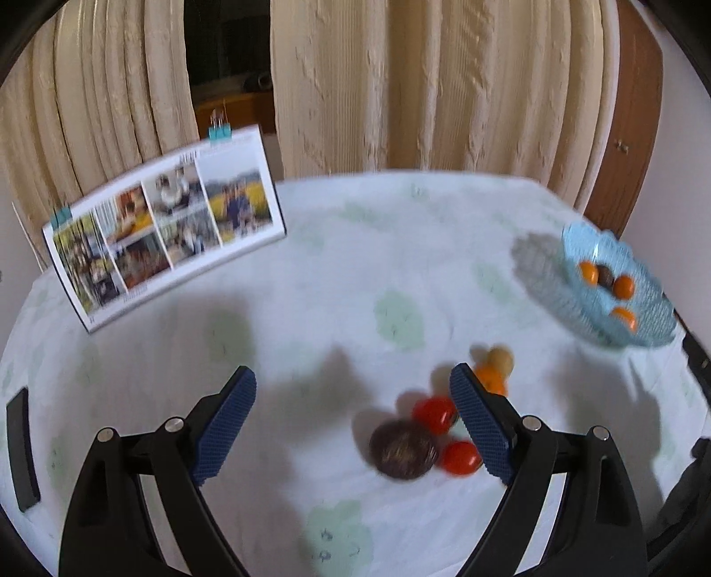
point (297, 300) depth from viewpoint:
25.4cm
d(point (545, 262), point (314, 491)):
36.5cm
point (482, 105) distance from viewpoint:
50.0cm
point (314, 491) depth from viewpoint:
13.7cm
